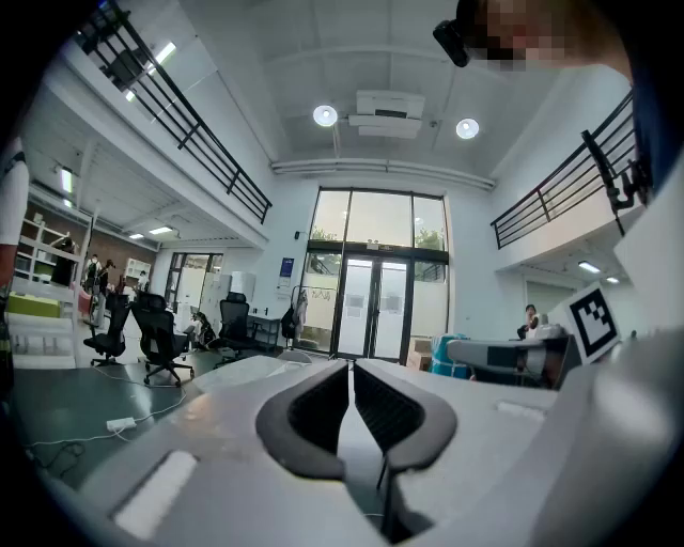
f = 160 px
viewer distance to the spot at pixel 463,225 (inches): 126.8
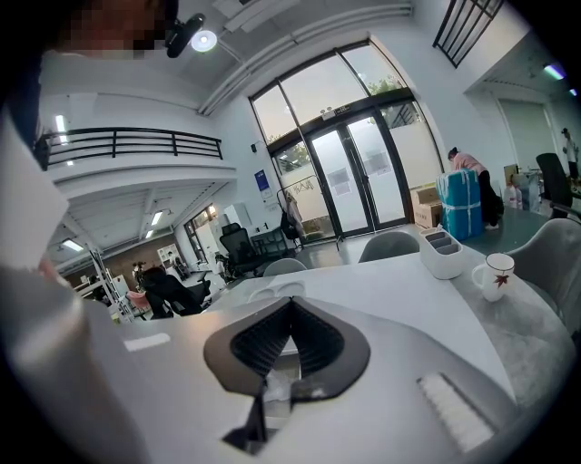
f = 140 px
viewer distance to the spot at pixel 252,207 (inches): 128.3
